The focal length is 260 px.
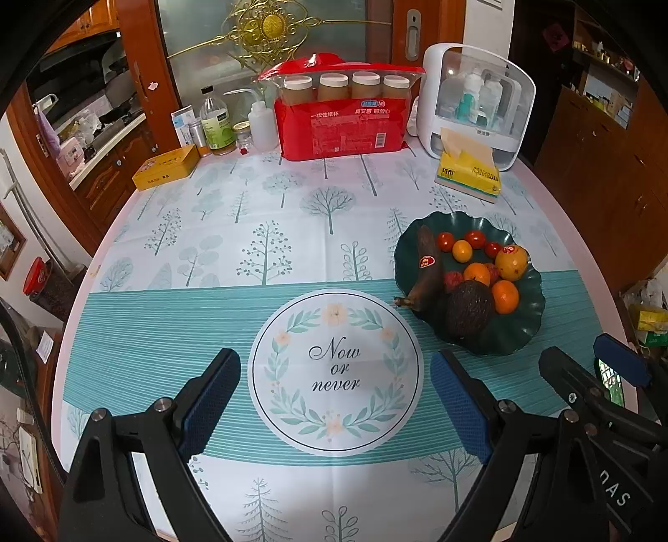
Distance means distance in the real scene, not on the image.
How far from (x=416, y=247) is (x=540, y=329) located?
0.231m

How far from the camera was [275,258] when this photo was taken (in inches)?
14.37

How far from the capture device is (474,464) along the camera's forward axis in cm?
20.0

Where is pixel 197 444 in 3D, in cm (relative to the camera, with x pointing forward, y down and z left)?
(6.4, 5.4, 4.5)

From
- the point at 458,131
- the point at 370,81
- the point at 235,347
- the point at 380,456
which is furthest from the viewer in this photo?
the point at 458,131

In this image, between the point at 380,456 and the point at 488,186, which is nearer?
the point at 380,456

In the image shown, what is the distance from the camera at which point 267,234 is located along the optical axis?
15.45 inches

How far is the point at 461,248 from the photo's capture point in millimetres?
326

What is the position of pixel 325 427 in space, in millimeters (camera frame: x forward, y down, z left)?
(240, 152, 7)

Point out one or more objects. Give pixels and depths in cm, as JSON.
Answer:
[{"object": "tabletop", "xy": [250, 233], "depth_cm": 39.6}]

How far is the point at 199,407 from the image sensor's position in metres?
0.071

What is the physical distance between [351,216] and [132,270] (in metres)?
0.408

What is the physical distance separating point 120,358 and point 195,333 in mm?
146

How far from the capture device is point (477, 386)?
78 mm

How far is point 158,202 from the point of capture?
476 mm

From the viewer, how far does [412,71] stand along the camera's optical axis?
36.9 cm

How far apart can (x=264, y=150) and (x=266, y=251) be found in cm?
34.0

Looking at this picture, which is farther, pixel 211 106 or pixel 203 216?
pixel 211 106
